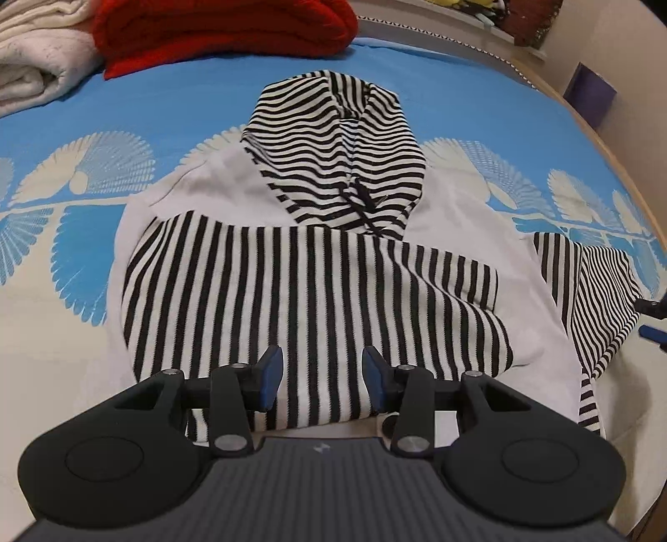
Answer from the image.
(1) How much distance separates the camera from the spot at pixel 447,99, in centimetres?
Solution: Around 55.1 centimetres.
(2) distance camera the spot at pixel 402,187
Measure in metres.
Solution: Around 0.344 metres.
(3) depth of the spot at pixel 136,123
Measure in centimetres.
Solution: Around 38.3 centimetres.
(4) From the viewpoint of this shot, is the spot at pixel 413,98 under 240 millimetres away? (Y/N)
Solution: N.
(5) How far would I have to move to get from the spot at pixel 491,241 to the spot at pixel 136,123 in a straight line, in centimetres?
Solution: Around 54.3 centimetres.
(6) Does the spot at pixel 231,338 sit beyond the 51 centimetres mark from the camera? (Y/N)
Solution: N.
